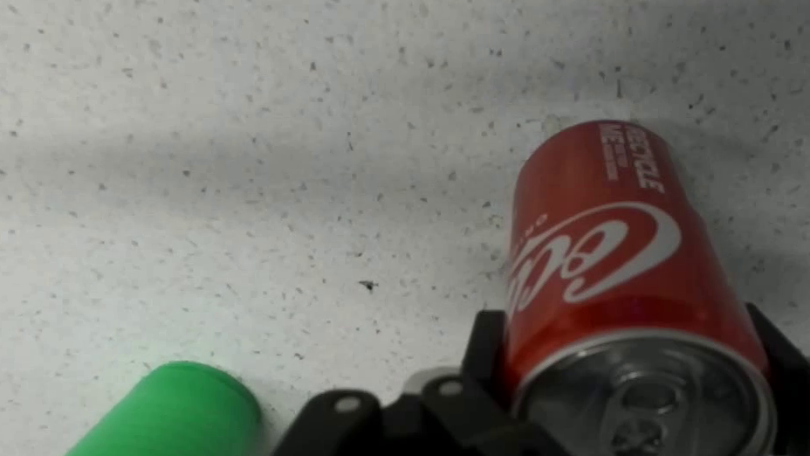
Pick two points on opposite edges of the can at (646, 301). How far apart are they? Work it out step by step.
Physical size: about 4.8 cm
Opposite edges: (507, 314), (733, 293)
Size in pixels = sqrt((733 - 507)^2 + (314 - 293)^2) = 227 px
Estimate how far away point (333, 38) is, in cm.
20.0
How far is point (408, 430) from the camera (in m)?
0.118
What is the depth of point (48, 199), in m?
0.248
